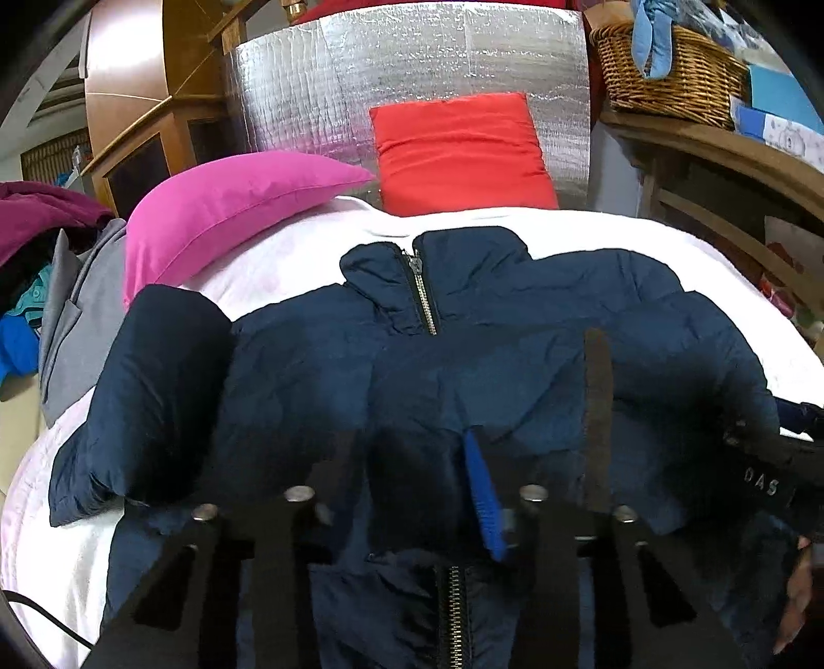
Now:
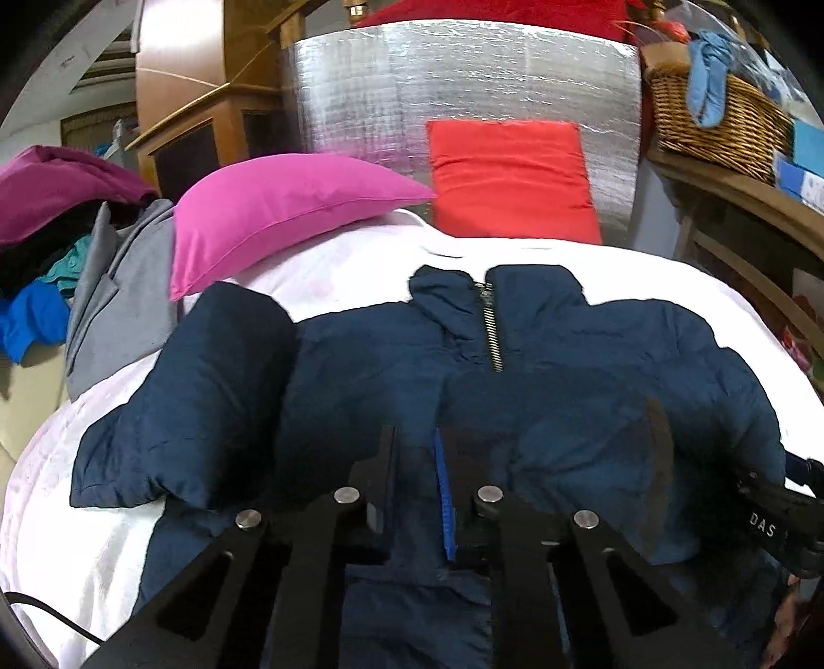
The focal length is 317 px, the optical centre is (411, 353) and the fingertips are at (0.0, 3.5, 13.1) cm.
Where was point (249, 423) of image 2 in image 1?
[170, 414]
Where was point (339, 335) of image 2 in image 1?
[275, 325]
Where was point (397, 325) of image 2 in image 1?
[331, 307]
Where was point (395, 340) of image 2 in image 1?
[328, 322]
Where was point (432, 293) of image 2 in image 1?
[361, 268]
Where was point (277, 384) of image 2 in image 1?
[209, 378]
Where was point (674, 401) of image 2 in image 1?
[639, 352]
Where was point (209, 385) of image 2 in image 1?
[133, 380]
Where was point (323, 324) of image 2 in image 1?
[261, 317]
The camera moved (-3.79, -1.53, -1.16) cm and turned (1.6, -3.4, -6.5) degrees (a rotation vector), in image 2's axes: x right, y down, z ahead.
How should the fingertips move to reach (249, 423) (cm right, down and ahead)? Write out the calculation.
Same point in image 1: (170, 414)
Lens distortion: too large to triangulate
Depth ≈ 15.3 cm
Right of the camera ≈ -8.8 cm
Down from the camera ≈ 3.8 cm
Offset = (right, down, depth) - fingertips = (-8.8, 3.8, 15.3) - (0.0, 3.5, 13.1) = (-8.8, 0.3, 2.2) cm
Between the fingers? no
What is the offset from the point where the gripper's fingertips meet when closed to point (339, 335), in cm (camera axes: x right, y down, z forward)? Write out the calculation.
Same point in image 1: (275, 325)
Lens distortion: too large to triangulate
Depth ≈ 28.8 cm
Right of the camera = (x - centre x) * depth / focal length = (339 - 411) * 28.8 / 317 = -6.5 cm
Down from the camera = (y - centre y) * depth / focal length = (335 - 353) * 28.8 / 317 = -1.6 cm
Offset = (right, down, depth) - fingertips = (-6.5, -1.6, 28.8) - (0.0, 3.5, 13.1) = (-6.5, -5.1, 15.7) cm
Between the fingers? no
